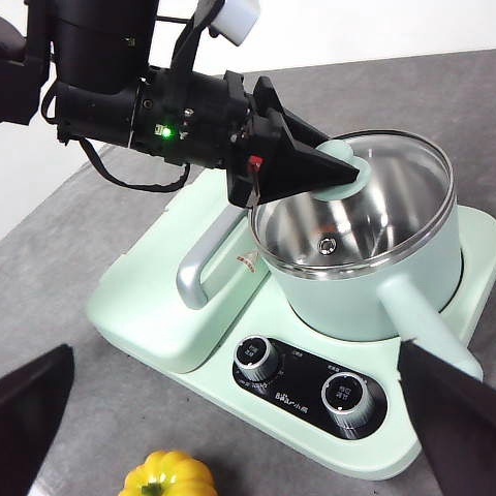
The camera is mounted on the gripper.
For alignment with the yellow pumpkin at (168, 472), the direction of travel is left.
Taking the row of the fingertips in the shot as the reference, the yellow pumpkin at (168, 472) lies below it.
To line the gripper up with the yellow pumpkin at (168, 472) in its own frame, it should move 5.3 centimetres left and 22.5 centimetres down.
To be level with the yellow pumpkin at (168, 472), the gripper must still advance 17.3 centimetres.
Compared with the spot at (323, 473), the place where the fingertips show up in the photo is higher.
